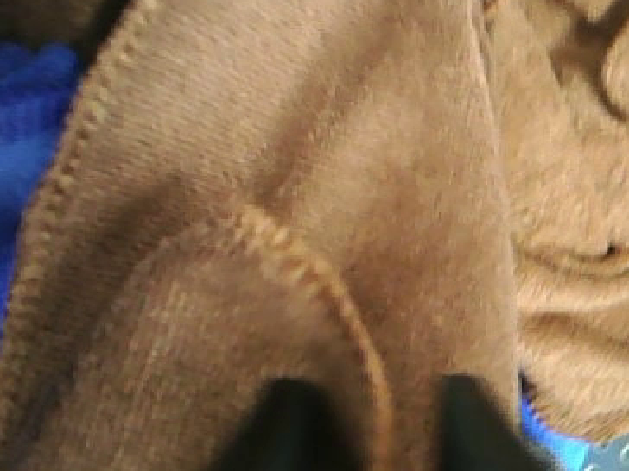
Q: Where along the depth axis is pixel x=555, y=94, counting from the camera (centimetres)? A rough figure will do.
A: It's 20 centimetres away.
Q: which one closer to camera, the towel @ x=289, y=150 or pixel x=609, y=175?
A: The towel @ x=289, y=150.
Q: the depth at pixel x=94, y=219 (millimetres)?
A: Approximately 136 millimetres.
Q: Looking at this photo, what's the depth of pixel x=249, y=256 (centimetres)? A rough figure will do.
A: I'd say 11 centimetres.
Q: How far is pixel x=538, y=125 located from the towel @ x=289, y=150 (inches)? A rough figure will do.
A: Roughly 3 inches in a straight line.
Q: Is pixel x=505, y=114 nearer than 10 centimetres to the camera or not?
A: no
